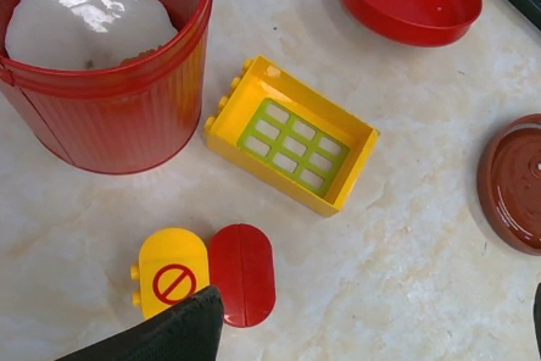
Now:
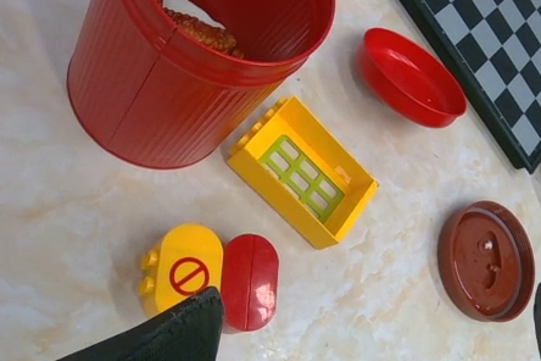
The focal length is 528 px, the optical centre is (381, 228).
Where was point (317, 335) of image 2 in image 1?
[341, 309]
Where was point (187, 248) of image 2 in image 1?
[166, 255]
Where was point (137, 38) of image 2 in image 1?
out of view
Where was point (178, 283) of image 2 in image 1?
[163, 293]
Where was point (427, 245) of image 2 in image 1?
[463, 182]
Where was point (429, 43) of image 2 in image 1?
out of view
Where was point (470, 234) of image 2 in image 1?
[517, 158]
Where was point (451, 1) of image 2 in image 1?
out of view
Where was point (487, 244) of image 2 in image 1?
out of view
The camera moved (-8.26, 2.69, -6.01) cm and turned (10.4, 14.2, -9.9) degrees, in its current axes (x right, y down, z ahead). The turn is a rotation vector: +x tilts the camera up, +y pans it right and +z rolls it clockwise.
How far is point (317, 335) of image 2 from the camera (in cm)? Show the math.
In image 1: (341, 309)
Lens distortion: small
Without the rotation = (341, 309) rotated by (-10.4, -14.2, 9.9) degrees = (175, 398)
Shift in x = 175 − 317 = -142 px
Pixels from centre = 175 − 381 = -206 px
Depth = (focal length × move right − pixels from centre × move ahead) / shift = (528 × (-8.26) − (-206) × (-6.01)) / (-142) = (-4361.28 − 1238.06) / (-142) = -5599.34 / (-142) = 39.4 cm
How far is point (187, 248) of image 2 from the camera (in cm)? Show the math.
In image 1: (166, 255)
Lens distortion: small
Without the rotation = (166, 255) rotated by (-10.4, -14.2, 9.9) degrees = (-25, 308)
Shift in x = -25 − 187 = -212 px
Pixels from centre = -25 − 381 = -406 px
Depth = (focal length × move right − pixels from centre × move ahead) / shift = (528 × (-8.26) − (-406) × (-6.01)) / (-212) = (-4361.28 − 2440.06) / (-212) = -6801.34 / (-212) = 32.1 cm
